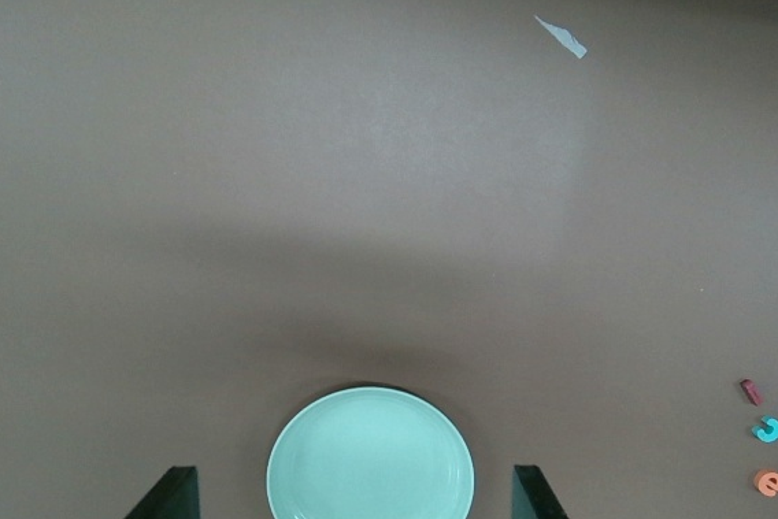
Question: If the paper scrap at pixel (560, 34) were slid sideways to the nearer side edge of the photo, which edge would it reach, left or right?
Answer: Right

Question: Does a leftward nudge carry the paper scrap at pixel (560, 34) toward the centre or away from the centre of the image?
Answer: Toward the centre

